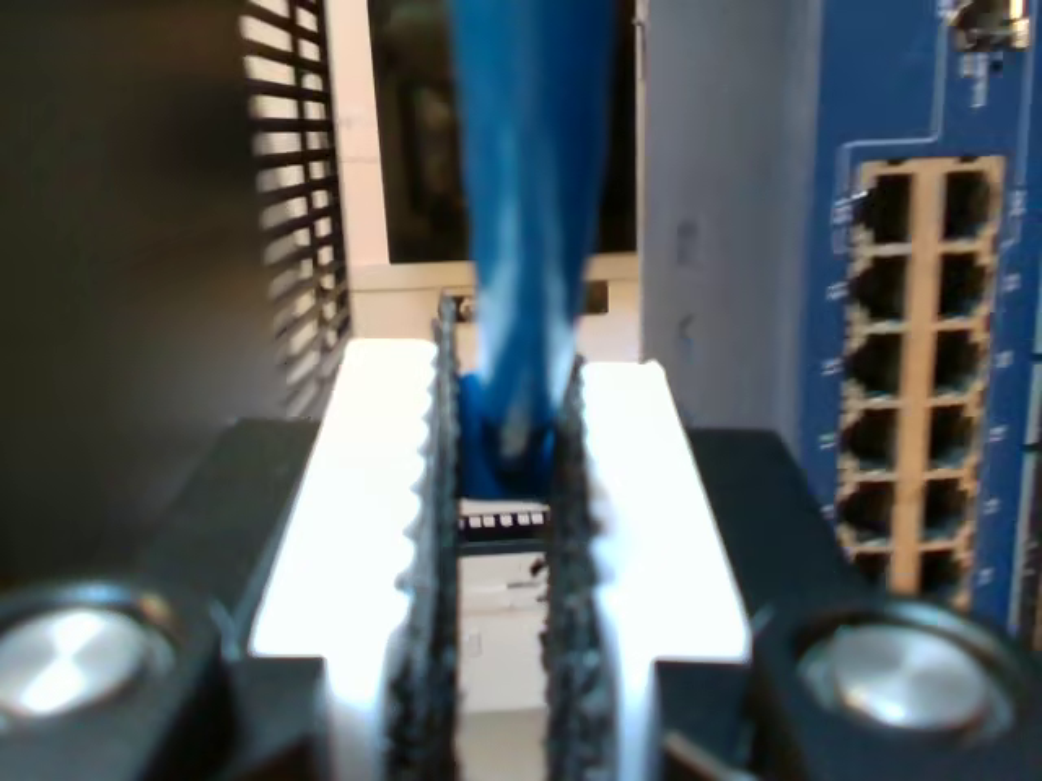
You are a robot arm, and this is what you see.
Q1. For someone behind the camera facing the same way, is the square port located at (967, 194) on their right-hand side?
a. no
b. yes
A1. b. yes

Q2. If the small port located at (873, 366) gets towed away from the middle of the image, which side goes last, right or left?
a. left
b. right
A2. a. left

